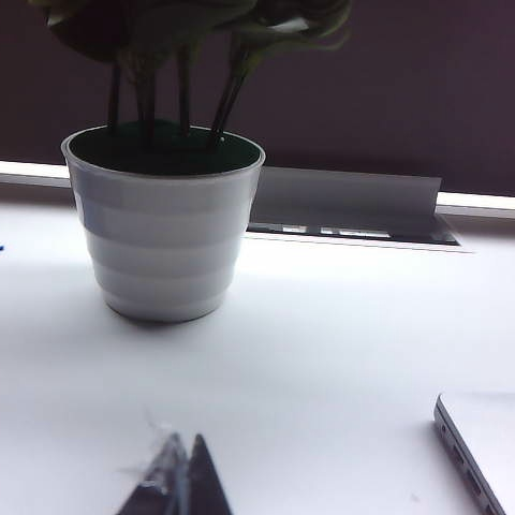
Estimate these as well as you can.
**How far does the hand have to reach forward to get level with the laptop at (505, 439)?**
135 millimeters more.

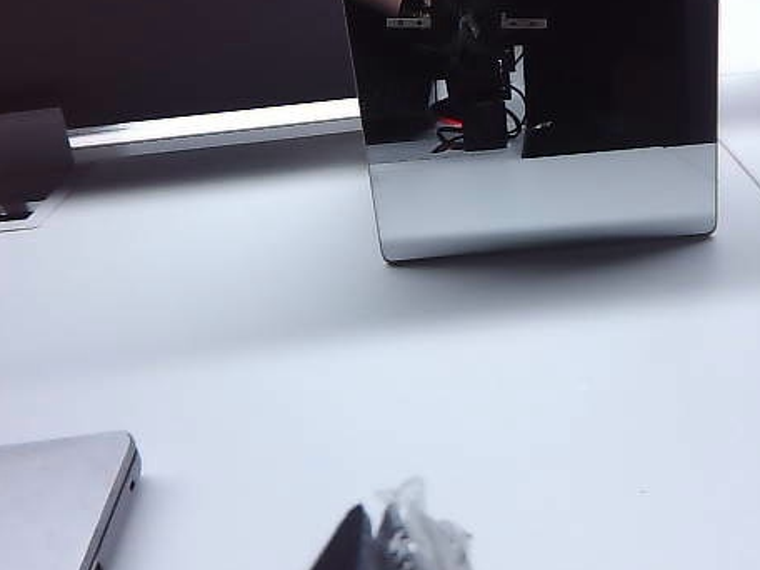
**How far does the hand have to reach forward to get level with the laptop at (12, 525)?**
115 millimeters more.

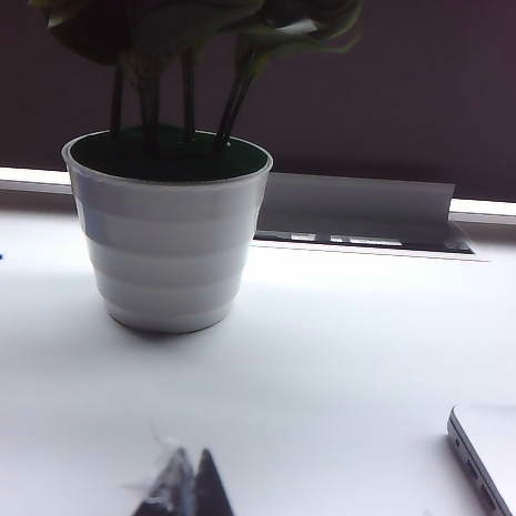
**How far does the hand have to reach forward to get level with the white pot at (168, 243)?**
249 millimeters more.

